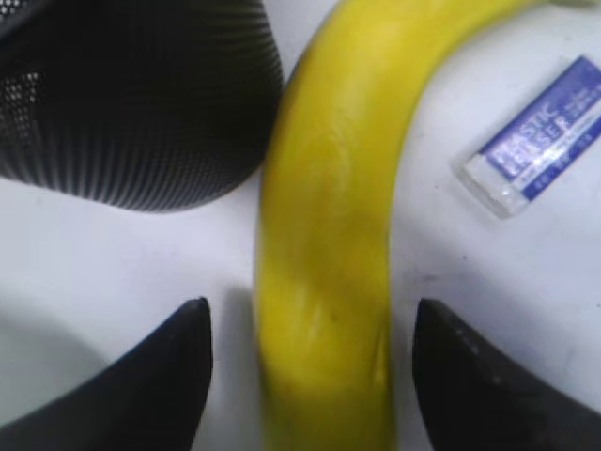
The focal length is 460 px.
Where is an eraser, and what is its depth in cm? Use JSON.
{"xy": [534, 138], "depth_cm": 13.1}
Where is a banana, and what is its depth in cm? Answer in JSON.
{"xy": [329, 236], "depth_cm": 10.5}
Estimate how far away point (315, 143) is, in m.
0.11
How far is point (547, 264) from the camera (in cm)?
13.5
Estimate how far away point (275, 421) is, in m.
0.11
